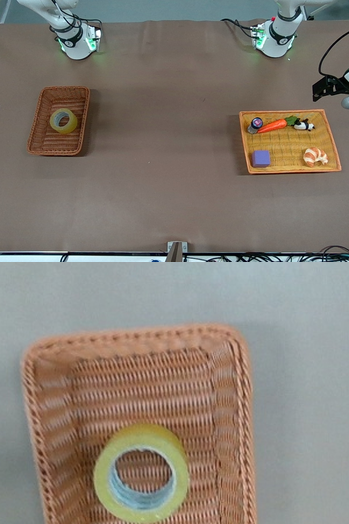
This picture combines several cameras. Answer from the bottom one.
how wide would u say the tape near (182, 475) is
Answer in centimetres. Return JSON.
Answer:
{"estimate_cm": 11.1}
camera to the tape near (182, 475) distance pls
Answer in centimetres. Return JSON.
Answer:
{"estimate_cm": 52.7}
